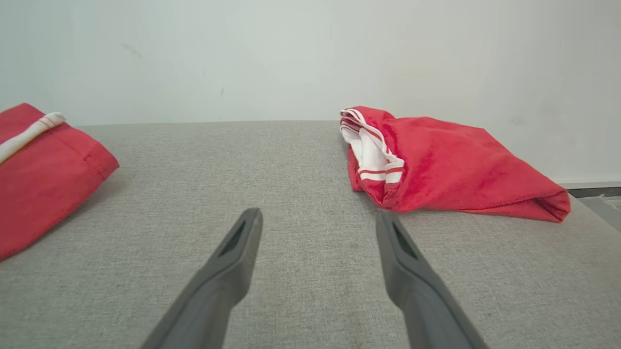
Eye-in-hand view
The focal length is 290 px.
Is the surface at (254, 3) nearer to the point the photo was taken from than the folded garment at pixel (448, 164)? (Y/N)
N.
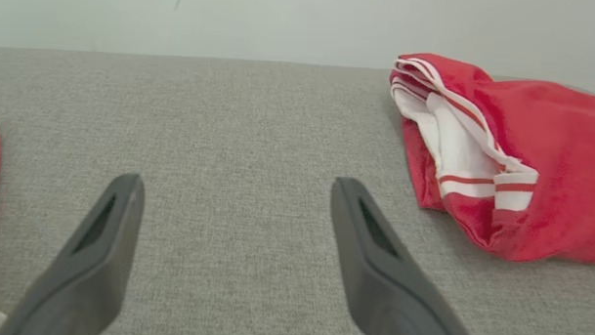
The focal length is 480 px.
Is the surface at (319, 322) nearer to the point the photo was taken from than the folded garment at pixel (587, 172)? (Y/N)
Y.
